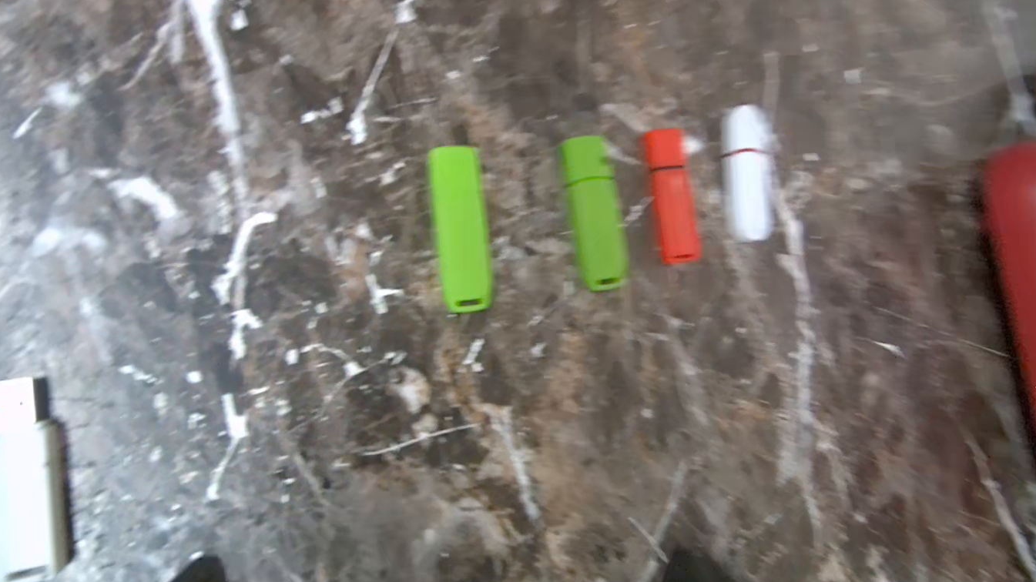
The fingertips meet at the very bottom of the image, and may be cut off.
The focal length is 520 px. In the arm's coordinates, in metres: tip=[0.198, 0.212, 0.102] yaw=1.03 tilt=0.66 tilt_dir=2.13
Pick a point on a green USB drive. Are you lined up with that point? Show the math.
Green USB drive: pixel (459, 213)
Where the gripper would land if lowered straight down: (366, 470)
Gap right in the image: about 0.030 m
Gap up in the image: about 0.087 m
Image right, in the arm's axes = (cos(yaw), sin(yaw)) = (cos(1.03), sin(1.03)) = (0.515, 0.857)
Image up, in the arm's axes = (-sin(yaw), cos(yaw)) = (-0.857, 0.515)
Move = gap right * image right + gap up * image up = 0.030 * (0.515, 0.857) + 0.087 * (-0.857, 0.515) = (-0.059, 0.071) m
Goal = tip + move = (0.198, 0.212) + (-0.059, 0.071) = (0.139, 0.283) m
Distance to move = sqrt((-0.059)^2 + 0.071^2) = 0.092 m
Lined up (within 0.02 m)? 0.092 >= 0.02, so no
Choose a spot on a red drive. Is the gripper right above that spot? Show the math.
Red drive: pixel (679, 242)
Where the gripper would land if lowered straight down: (366, 470)
Gap right in the image: about 0.132 m
Gap up in the image: about 0.084 m
Image right, in the arm's axes = (cos(yaw), sin(yaw)) = (cos(1.03), sin(1.03)) = (0.515, 0.857)
Image up, in the arm's axes = (-sin(yaw), cos(yaw)) = (-0.857, 0.515)
Move = gap right * image right + gap up * image up = 0.132 * (0.515, 0.857) + 0.084 * (-0.857, 0.515) = (-0.004, 0.156) m
Goal = tip + move = (0.198, 0.212) + (-0.004, 0.156) = (0.194, 0.368) m
Distance to move = sqrt((-0.004)^2 + 0.156^2) = 0.156 m
Lined up (within 0.02 m)? 0.156 >= 0.02, so no
